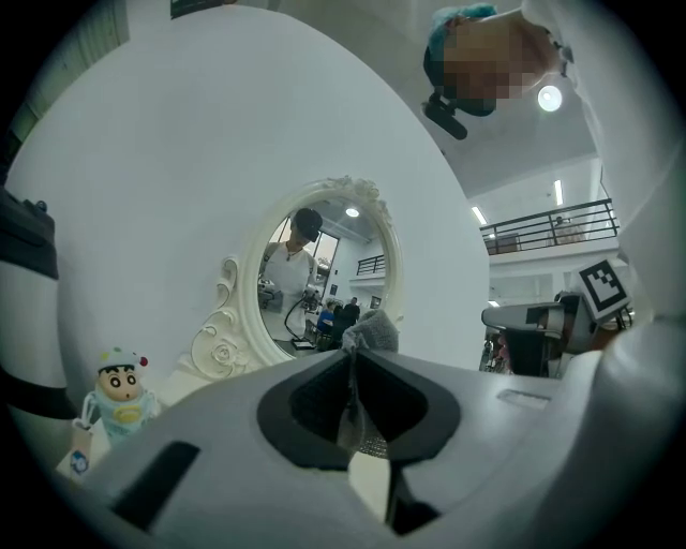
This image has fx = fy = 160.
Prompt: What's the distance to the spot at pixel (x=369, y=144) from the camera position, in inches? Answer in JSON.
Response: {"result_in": 24.5}

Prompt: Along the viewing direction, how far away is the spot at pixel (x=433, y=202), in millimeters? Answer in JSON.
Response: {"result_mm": 860}

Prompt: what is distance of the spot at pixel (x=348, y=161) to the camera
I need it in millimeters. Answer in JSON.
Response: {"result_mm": 554}

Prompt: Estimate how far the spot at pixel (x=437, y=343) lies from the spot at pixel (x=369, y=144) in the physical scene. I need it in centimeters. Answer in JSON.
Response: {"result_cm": 106.5}

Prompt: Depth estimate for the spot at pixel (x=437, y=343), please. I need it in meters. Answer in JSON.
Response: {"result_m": 0.779}

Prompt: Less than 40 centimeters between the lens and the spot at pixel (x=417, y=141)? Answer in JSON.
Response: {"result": false}

